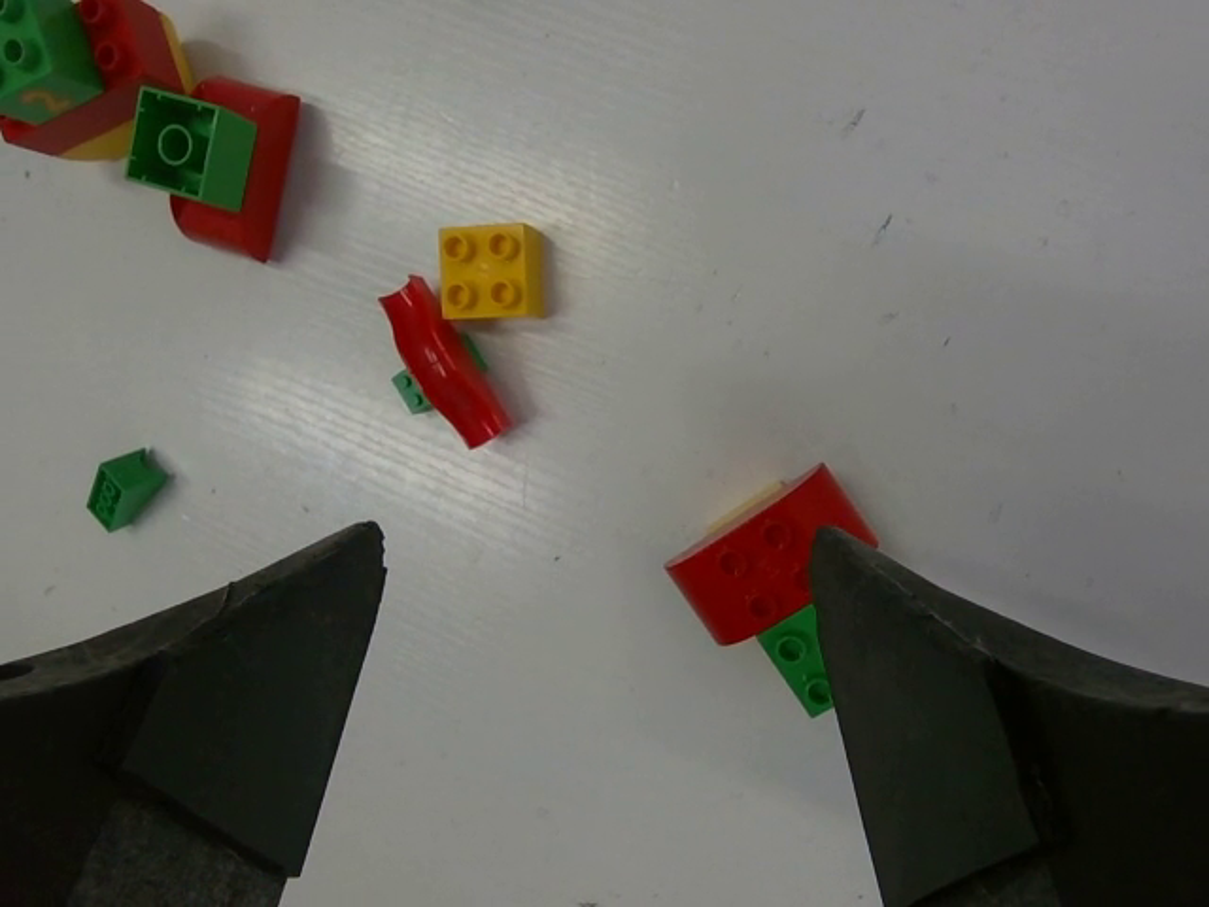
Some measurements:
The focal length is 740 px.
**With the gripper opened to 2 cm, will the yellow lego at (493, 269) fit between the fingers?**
No

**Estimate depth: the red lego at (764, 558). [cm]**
22.7 cm

